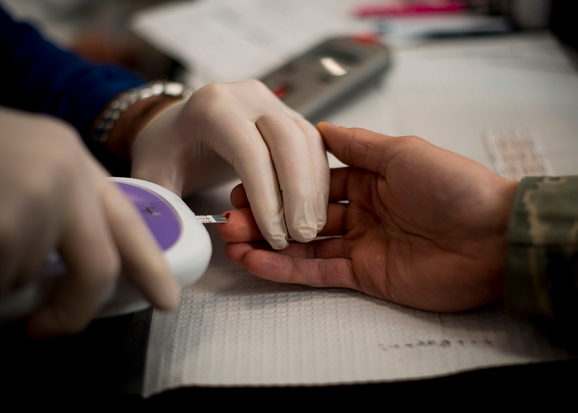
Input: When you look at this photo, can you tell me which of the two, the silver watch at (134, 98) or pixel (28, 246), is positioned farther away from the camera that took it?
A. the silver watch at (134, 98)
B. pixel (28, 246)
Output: A.
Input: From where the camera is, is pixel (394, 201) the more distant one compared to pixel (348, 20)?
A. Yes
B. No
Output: B.
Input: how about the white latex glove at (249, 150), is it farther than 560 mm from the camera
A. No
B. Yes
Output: A.
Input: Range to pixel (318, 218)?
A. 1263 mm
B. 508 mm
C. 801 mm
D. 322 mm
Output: D.
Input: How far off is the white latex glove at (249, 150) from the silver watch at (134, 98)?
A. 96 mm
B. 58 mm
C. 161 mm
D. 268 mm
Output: C.
